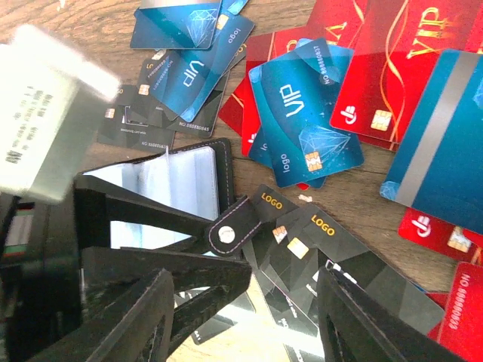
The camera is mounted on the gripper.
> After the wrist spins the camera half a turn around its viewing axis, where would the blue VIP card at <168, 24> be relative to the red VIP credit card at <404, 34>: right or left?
Right
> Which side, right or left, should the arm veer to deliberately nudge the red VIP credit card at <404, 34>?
Right
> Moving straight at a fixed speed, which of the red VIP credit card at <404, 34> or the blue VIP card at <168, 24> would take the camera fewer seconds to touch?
The red VIP credit card
